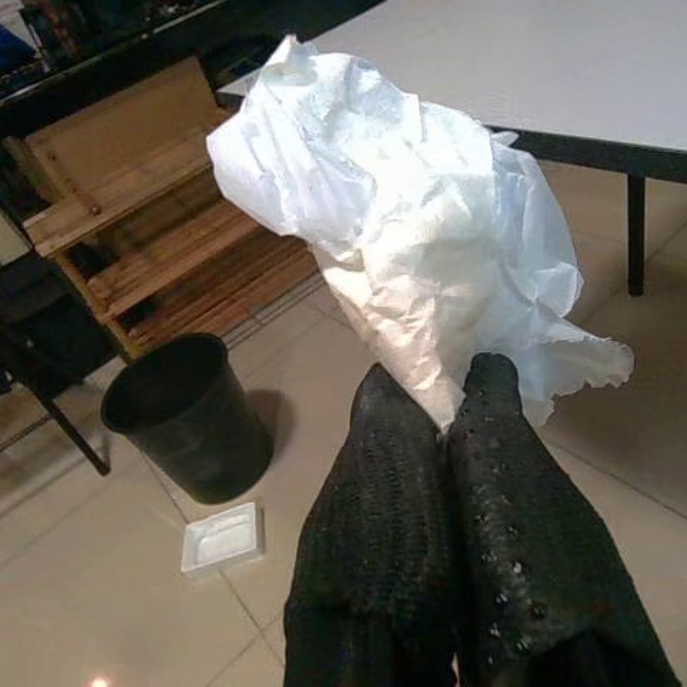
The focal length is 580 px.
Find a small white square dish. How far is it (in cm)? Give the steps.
Location: (221, 538)
Edge pixels: (182, 546), (262, 527)
Span in the image = √((262 − 182)² + (546 − 527)²) = 82 px
Actual span ≈ 15.0 cm
Distance from the camera = focal length × actual span ÷ span in the image = 580 × 15.0 ÷ 82 = 106.1 cm
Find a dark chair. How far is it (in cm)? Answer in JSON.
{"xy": [6, 359], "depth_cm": 114.6}
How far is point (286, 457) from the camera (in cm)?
113.5
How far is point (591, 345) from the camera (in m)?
0.116
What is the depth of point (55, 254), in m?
1.125
